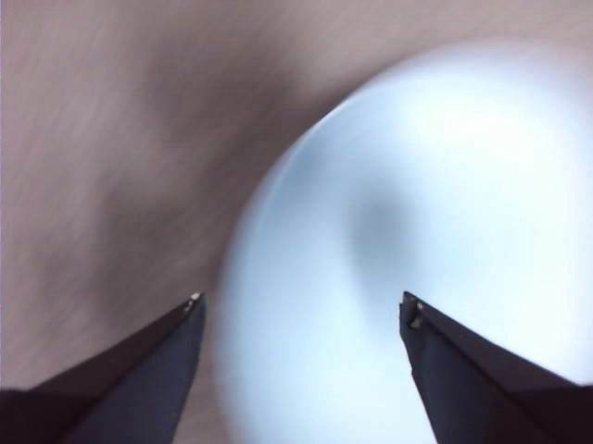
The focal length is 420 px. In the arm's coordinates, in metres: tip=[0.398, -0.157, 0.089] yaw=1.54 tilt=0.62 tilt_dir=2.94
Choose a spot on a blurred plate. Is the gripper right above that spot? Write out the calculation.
Blurred plate: pixel (416, 260)
Going straight down, the gripper lands at: (286, 314)
Offset right in the picture ~ 0.065 m
Offset up in the picture ~ 0.027 m
Picture right, in the arm's axes = (cos(yaw), sin(yaw)) = (cos(1.54), sin(1.54)) = (0.031, 1.000)
Picture up, in the arm's axes = (-sin(yaw), cos(yaw)) = (-1.000, 0.031)
Move = offset right * picture right + offset up * picture up = 0.065 * (0.031, 1.000) + 0.027 * (-1.000, 0.031) = (-0.025, 0.066) m
Target = tip + move = (0.398, -0.157) + (-0.025, 0.066) = (0.373, -0.091) m
Length of the move = sqrt((-0.025)**2 + 0.066**2) = 0.071 m
Lined up (within 0.02 m)? 0.071 >= 0.02, so no
